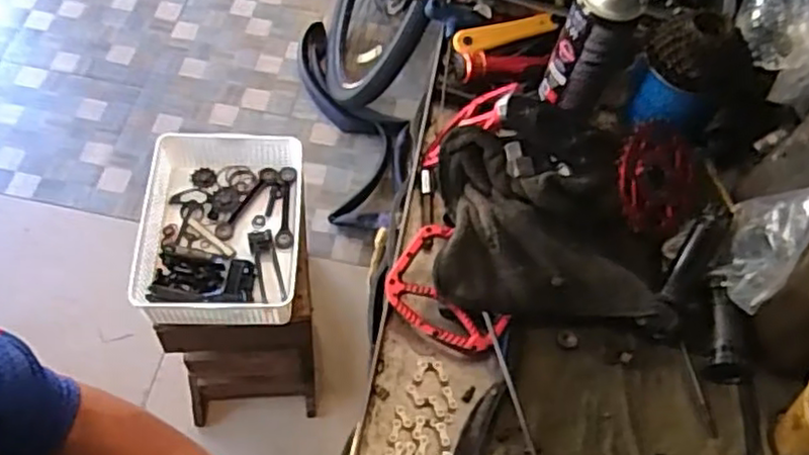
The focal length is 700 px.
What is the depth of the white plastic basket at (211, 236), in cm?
117.5
